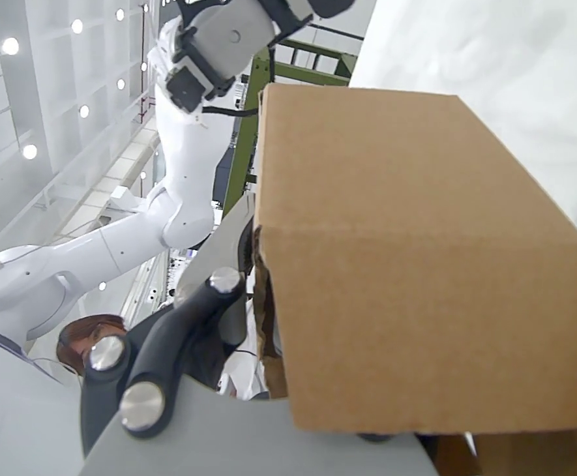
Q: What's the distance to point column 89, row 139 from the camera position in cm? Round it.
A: 545 centimetres
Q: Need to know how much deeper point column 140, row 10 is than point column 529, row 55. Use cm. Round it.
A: 519 centimetres
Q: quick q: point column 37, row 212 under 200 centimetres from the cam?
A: no
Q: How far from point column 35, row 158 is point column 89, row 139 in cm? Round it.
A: 121 centimetres
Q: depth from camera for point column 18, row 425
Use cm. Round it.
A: 32 centimetres
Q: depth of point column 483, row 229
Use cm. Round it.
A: 7 centimetres
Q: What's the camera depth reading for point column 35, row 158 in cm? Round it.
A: 443 centimetres
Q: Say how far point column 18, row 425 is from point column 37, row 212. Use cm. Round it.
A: 587 centimetres
